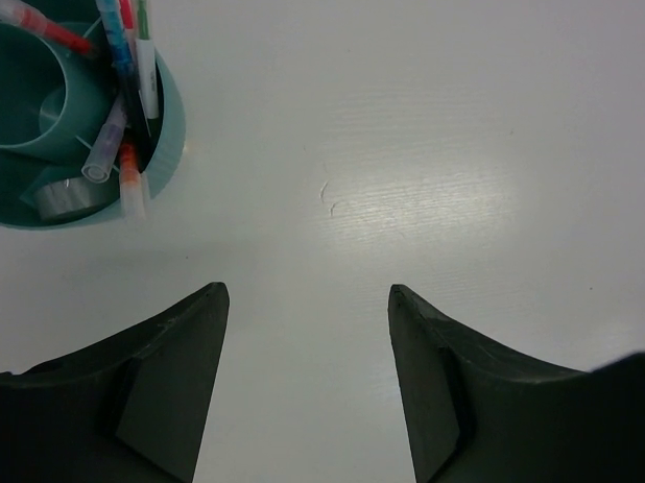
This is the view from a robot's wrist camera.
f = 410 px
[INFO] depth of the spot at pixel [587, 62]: 367 millimeters
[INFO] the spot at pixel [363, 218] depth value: 351 millimeters
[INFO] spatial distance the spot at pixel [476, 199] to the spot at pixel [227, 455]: 315 millimeters
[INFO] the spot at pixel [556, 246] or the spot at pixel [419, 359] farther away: The spot at pixel [556, 246]
